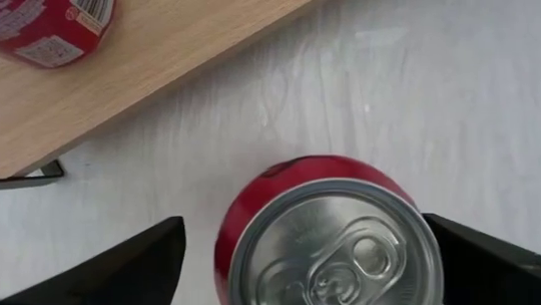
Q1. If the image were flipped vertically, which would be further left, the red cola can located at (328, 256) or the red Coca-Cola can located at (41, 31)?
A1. The red Coca-Cola can.

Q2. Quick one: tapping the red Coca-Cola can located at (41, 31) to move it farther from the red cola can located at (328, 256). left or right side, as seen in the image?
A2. Right.

